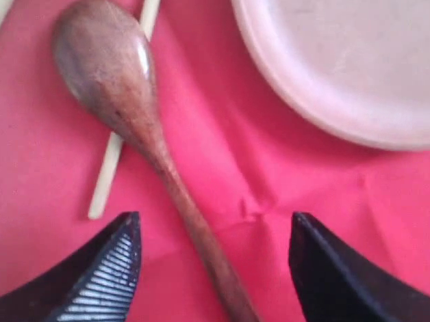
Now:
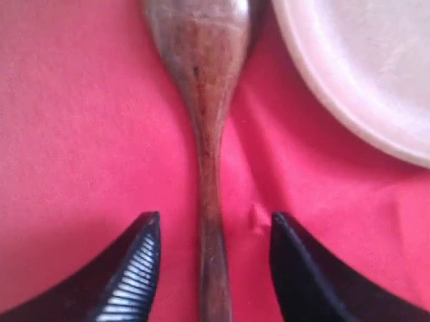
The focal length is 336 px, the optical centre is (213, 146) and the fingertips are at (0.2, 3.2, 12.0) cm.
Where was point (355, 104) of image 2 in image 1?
[314, 101]
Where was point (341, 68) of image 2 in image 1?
[298, 72]
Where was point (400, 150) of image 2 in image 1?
[356, 136]
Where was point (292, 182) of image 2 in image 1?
[271, 172]
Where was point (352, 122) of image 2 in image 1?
[312, 116]
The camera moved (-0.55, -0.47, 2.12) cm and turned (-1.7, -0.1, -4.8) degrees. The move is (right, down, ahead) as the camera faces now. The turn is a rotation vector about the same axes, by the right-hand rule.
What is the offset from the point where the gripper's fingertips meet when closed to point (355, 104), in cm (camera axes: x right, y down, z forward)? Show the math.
In image 1: (314, 101)
Lens distortion: small
With the camera's turn undone = (314, 101) rotated by (1.7, 0.1, 4.8) degrees = (319, 99)
Parallax in x = 319 - 355 = -36 px
Pixels from centre = 319 - 213 = 106 px
Depth = (focal length × move right - pixels from centre × move ahead) / parallax = (336 × (-0.55) - 106 × 2.12) / (-36) = (-184.8 - 224.72) / (-36) = -409.52 / (-36) = 11.4 cm
Right of the camera = (x - centre x) × depth / focal length = (355 - 213) × 11.4 / 336 = 4.8 cm
Down from the camera = (y - centre y) × depth / focal length = (104 - 146) × 11.4 / 336 = -1.4 cm
From the fingertips = (right, down, depth) - fingertips = (4.8, -1.4, 11.4) - (0.2, 3.2, 12.0) = (4.6, -4.6, -0.6) cm
Between the fingers? no
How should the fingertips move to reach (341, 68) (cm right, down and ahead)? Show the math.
In image 1: (298, 72)
Lens distortion: small
With the camera's turn undone = (298, 72) rotated by (1.7, 0.1, 4.8) degrees = (306, 69)
Parallax in x = 306 - 341 = -35 px
Pixels from centre = 306 - 213 = 93 px
Depth = (focal length × move right - pixels from centre × move ahead) / parallax = (336 × (-0.55) - 93 × 2.12) / (-35) = (-184.8 - 197.16) / (-35) = -381.96 / (-35) = 10.9 cm
Right of the camera = (x - centre x) × depth / focal length = (341 - 213) × 10.9 / 336 = 4.2 cm
Down from the camera = (y - centre y) × depth / focal length = (68 - 146) × 10.9 / 336 = -2.5 cm
From the fingertips = (right, down, depth) - fingertips = (4.2, -2.5, 10.9) - (0.2, 3.2, 12.0) = (4.0, -5.7, -1.1) cm
Between the fingers? no
